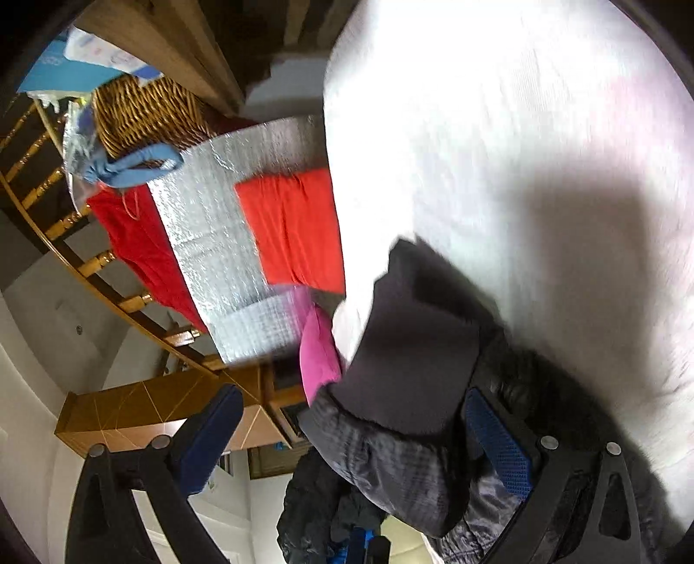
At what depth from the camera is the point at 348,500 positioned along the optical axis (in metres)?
0.775

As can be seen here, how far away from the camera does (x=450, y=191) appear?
6.85 inches

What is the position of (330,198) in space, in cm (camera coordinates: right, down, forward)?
(-5.5, -27.7, 65.4)

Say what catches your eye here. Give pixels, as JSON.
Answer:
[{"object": "sleeve", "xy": [412, 360]}]

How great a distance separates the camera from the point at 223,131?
0.638 m

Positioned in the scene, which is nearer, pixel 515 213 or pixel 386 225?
pixel 515 213

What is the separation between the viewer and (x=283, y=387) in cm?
113.8

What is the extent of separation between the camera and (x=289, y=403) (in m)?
1.103

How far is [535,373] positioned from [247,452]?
5.366 meters

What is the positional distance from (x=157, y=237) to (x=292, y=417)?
96.7cm

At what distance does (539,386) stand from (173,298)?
1.156 m

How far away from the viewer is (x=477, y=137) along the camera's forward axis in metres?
0.124

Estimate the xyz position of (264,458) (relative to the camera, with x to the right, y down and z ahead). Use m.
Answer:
(-1.645, 2.898, 4.257)

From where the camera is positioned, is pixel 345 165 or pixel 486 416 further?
pixel 345 165

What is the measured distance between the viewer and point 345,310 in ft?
2.449

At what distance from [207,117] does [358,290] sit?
1.913 feet

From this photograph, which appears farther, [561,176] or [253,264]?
[253,264]

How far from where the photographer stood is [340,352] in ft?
2.490
